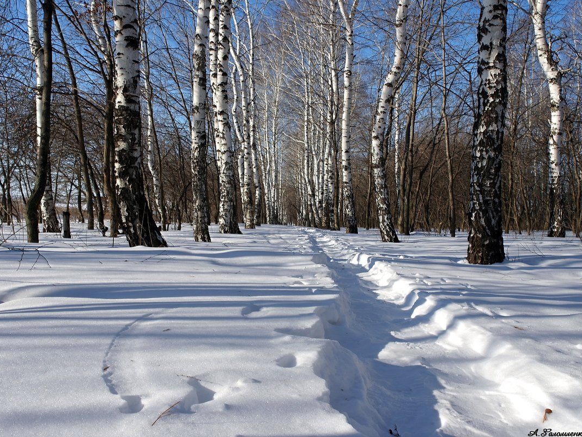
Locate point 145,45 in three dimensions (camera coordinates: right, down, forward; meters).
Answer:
(-5.25, -6.26, 11.76)

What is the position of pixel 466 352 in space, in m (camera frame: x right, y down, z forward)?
(1.21, 0.93, 2.28)

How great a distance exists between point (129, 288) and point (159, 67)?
12.7 m

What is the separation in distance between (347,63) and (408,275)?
8.95 meters

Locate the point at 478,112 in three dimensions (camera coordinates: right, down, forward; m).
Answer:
(2.87, -1.62, 5.05)

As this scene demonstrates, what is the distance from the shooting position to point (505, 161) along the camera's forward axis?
577 inches

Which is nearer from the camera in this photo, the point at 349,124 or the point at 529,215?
the point at 349,124

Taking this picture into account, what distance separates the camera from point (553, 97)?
9.56 m

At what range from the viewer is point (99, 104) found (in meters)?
6.32

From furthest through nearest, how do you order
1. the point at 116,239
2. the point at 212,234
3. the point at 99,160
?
1. the point at 99,160
2. the point at 212,234
3. the point at 116,239

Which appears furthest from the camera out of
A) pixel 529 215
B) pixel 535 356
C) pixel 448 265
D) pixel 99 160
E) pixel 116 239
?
pixel 99 160

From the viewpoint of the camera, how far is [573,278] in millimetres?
4099

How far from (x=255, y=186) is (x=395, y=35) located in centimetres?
1056

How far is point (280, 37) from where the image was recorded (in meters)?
16.7

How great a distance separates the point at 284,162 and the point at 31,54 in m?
29.7

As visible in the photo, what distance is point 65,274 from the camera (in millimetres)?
3036

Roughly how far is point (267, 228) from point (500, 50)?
1244 cm

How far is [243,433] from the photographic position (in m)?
1.15

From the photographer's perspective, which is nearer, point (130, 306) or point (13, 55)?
point (130, 306)

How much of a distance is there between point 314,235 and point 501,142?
309 inches

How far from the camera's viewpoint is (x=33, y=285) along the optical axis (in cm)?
254

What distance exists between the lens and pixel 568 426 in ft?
4.62

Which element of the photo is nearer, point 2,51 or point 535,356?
point 535,356
